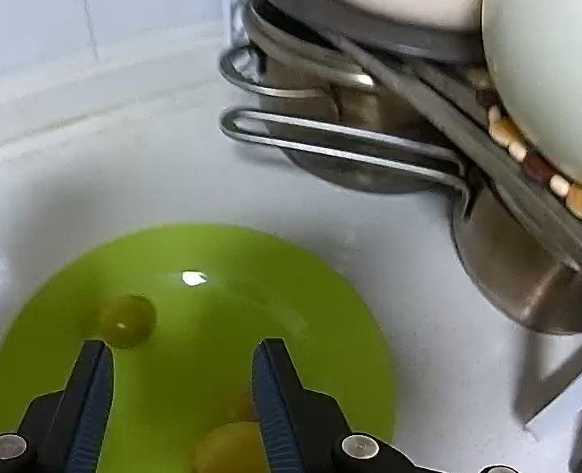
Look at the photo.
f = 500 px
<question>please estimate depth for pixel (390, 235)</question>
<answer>around 35.0 cm</answer>
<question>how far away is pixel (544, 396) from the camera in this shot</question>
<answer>around 27.3 cm</answer>
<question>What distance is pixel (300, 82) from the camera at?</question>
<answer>around 32.0 cm</answer>
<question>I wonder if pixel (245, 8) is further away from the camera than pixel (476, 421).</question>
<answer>yes</answer>
